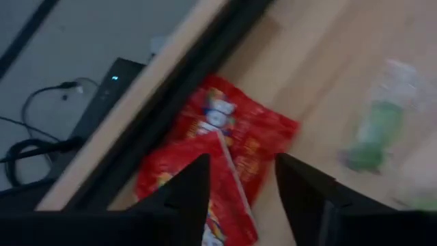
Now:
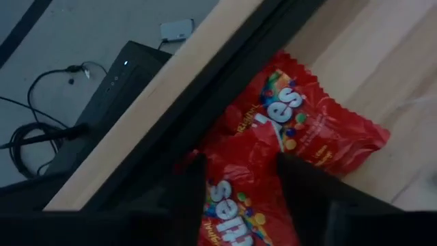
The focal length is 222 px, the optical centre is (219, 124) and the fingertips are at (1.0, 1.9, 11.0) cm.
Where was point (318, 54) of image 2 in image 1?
[243, 73]
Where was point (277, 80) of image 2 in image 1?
[214, 95]
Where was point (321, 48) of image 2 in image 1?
[245, 70]
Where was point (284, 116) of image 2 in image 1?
[221, 122]
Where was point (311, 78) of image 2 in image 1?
[238, 92]
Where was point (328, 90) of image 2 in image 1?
[255, 99]
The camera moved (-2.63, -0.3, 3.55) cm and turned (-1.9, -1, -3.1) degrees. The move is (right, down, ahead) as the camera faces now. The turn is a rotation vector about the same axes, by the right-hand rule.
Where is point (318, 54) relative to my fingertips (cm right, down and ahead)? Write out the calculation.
In image 1: (243, 73)
Lens distortion: small
Without the rotation = (243, 73) rotated by (1.9, 1, 3.1) degrees = (250, 67)
Disparity in x = 250 - 318 = -68 px
Pixels from centre = 250 - 219 = 31 px
Depth = (focal length × move right - pixels from centre × move ahead) / disparity = (222 × (-2.63) - 31 × 3.55) / (-68) = (-583.86 - 110.05) / (-68) = -693.91 / (-68) = 10.2 cm
Right of the camera = (x - centre x) × depth / focal length = (318 - 219) × 10.2 / 222 = 4.5 cm
Down from the camera = (y - centre y) × depth / focal length = (54 - 124) × 10.2 / 222 = -3.2 cm
From the fingertips = (right, down, depth) - fingertips = (4.5, -3.2, 10.2) - (1.0, 1.9, 11.0) = (3.5, -5.1, -0.8) cm
Between the fingers? no
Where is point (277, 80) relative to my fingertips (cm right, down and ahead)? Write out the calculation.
In image 1: (214, 95)
Lens distortion: small
Without the rotation = (214, 95) rotated by (1.9, 1, 3.1) degrees = (220, 87)
Disparity in x = 220 - 277 = -57 px
Pixels from centre = 220 - 219 = 1 px
Depth = (focal length × move right - pixels from centre × move ahead) / disparity = (222 × (-2.63) - 1 × 3.55) / (-57) = (-583.86 - 3.55) / (-57) = -587.41 / (-57) = 10.3 cm
Right of the camera = (x - centre x) × depth / focal length = (277 - 219) × 10.3 / 222 = 2.7 cm
Down from the camera = (y - centre y) × depth / focal length = (80 - 124) × 10.3 / 222 = -2.0 cm
From the fingertips = (right, down, depth) - fingertips = (2.7, -2.0, 10.3) - (1.0, 1.9, 11.0) = (1.7, -3.9, -0.7) cm
Between the fingers? no
